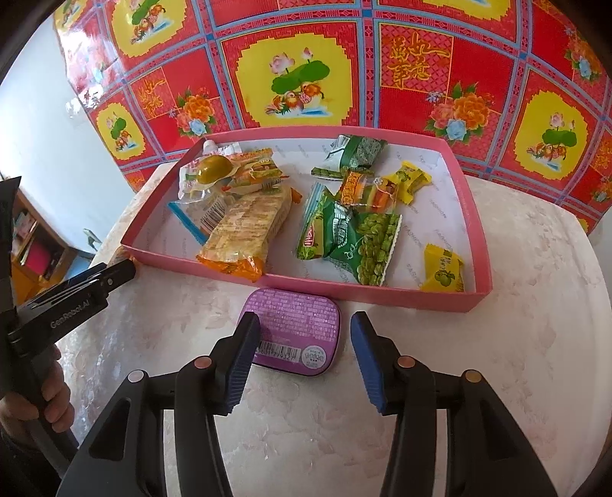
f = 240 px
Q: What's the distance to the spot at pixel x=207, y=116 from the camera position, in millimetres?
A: 225 mm from the camera.
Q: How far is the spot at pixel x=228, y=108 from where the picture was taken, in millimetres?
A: About 216 mm.
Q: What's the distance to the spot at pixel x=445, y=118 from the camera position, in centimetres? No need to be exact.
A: Looks like 17 cm.
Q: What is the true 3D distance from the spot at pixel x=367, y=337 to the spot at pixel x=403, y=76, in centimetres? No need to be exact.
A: I get 21 cm.
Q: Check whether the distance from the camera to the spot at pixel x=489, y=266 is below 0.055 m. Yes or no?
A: no
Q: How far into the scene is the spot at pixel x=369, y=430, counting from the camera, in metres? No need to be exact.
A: Approximately 0.10 m.
